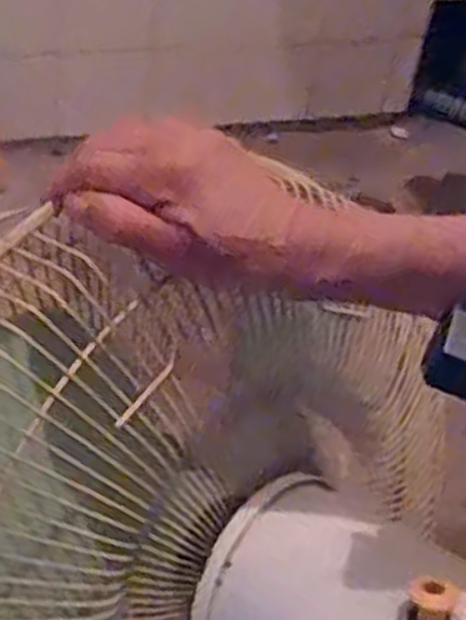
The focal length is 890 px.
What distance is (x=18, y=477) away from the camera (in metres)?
0.41

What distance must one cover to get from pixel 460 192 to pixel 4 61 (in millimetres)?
764

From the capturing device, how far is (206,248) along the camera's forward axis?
365mm

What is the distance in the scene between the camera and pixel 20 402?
1.375ft

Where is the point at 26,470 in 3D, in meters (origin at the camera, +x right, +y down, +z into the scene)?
(-0.096, 0.075, 0.414)

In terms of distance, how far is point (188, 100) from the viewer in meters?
1.48

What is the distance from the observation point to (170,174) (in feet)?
1.20

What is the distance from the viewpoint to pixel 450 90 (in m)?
1.68

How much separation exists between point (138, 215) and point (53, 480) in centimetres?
13.6

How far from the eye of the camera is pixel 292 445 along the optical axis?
1.618ft

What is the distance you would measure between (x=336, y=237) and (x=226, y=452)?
164 mm

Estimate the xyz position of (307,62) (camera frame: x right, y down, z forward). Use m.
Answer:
(0.128, -0.428, 1.529)

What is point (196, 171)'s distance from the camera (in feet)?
1.21

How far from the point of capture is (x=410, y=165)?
5.300 ft

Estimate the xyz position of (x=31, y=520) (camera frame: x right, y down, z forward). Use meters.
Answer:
(-0.094, 0.097, 0.416)

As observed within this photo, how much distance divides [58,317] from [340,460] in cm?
17.7

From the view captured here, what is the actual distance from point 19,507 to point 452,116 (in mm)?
1428
